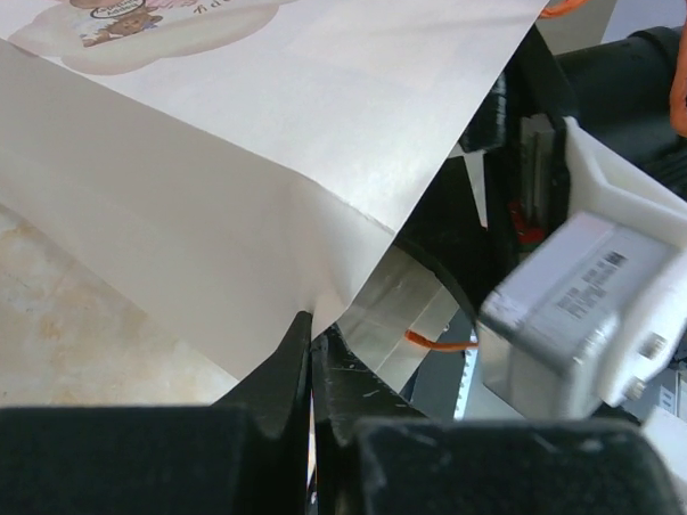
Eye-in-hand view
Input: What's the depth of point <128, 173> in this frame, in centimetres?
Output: 15.3
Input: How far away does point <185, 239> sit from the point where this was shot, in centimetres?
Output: 15.7
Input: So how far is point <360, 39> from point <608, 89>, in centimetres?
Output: 7.9
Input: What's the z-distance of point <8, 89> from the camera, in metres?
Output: 0.170
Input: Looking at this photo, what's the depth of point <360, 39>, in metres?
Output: 0.141
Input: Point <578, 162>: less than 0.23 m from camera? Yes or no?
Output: yes
